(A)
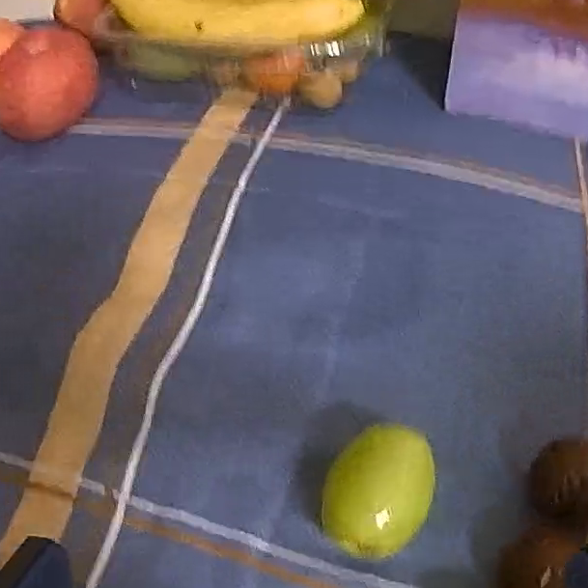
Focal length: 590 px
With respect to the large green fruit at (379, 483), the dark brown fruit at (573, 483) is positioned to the right in the frame.
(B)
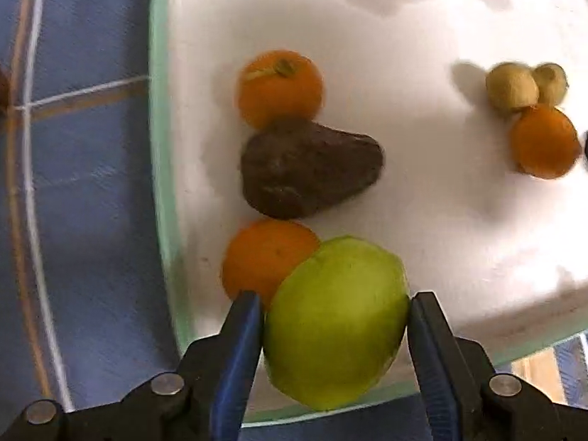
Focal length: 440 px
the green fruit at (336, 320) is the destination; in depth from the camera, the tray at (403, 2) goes closer
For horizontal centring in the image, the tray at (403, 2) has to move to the left.
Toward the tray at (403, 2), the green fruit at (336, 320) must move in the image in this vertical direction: up.
